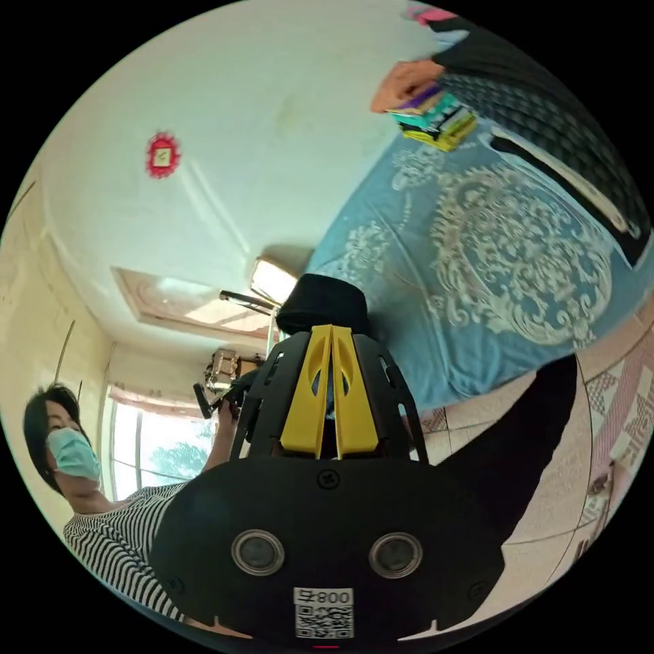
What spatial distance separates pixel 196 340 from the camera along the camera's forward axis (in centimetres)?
204.3

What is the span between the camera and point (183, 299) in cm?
151.9

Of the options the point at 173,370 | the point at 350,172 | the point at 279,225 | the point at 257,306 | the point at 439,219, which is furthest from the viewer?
the point at 173,370

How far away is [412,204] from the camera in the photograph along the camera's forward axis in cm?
47.7

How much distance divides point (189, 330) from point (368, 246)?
2.216 meters

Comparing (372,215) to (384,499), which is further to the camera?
(372,215)

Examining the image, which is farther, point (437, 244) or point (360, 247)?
point (360, 247)

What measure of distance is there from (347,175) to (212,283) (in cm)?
126.8

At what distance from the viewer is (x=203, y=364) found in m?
2.614

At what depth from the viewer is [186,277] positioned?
1.266m

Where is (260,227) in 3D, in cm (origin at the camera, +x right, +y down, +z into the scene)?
(-41.0, -63.5, 100.8)

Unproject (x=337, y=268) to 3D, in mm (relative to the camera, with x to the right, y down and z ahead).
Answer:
(41, -294, 849)

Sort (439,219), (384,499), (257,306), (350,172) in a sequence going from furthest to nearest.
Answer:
(257,306) → (350,172) → (439,219) → (384,499)

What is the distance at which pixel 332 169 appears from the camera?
742 millimetres

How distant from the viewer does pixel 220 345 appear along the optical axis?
224.0cm

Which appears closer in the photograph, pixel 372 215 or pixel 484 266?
pixel 484 266

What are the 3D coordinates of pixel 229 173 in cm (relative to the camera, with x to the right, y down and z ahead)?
(-50.7, -81.1, 69.1)

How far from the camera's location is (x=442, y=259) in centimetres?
37.6

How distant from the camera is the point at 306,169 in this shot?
73.5cm

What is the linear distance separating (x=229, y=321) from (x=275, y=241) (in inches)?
49.09

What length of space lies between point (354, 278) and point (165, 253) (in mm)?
1395

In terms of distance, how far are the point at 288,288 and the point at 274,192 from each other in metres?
0.658

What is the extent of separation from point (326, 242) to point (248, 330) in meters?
1.609
